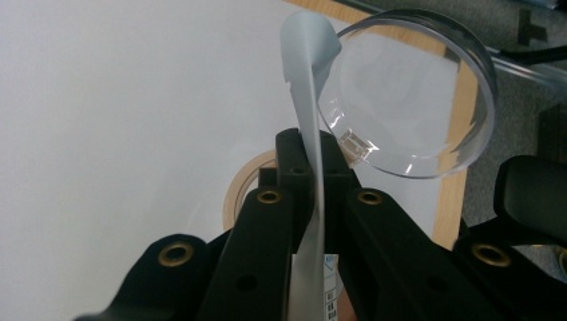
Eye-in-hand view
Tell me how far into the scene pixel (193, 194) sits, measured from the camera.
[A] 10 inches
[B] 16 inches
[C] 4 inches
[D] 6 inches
[A] 10 inches
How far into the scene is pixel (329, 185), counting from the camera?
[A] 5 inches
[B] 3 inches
[B] 3 inches
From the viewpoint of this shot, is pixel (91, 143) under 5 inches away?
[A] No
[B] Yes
[A] No
